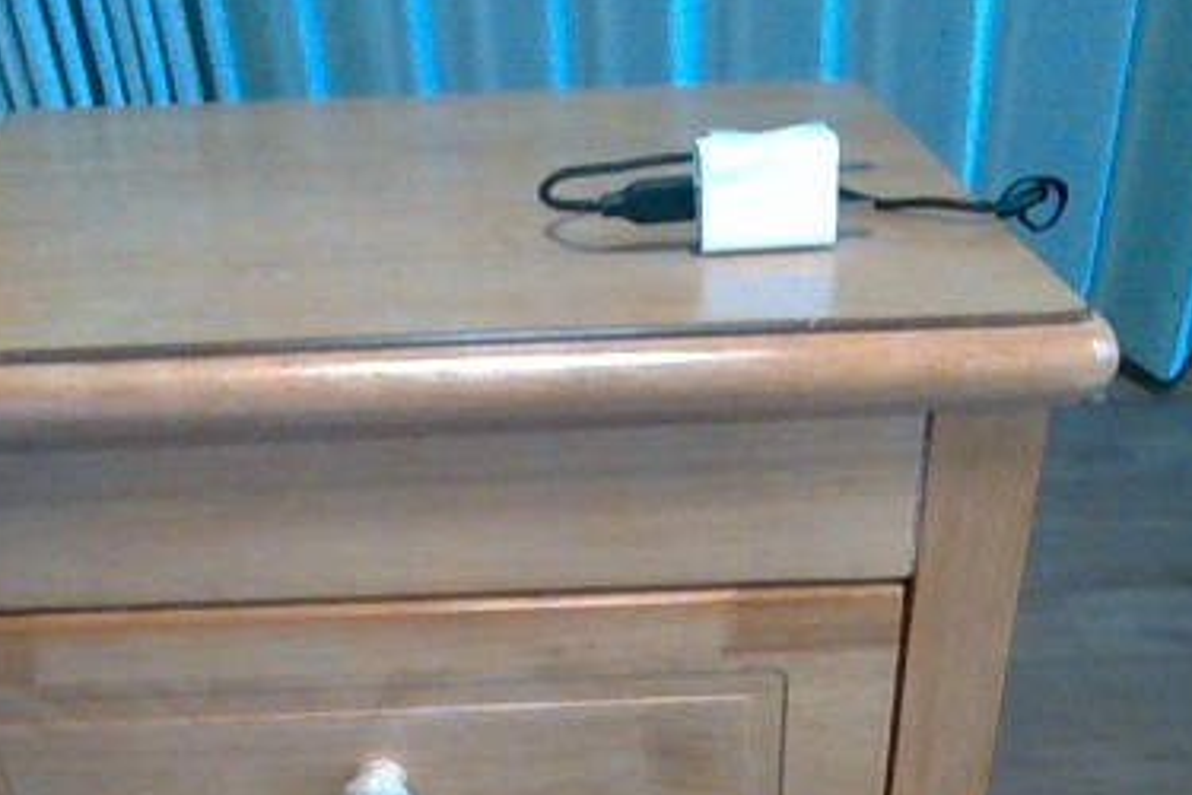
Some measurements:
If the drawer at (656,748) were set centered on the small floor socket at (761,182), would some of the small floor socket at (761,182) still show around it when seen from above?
No.
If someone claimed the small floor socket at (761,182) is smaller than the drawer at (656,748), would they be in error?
No.
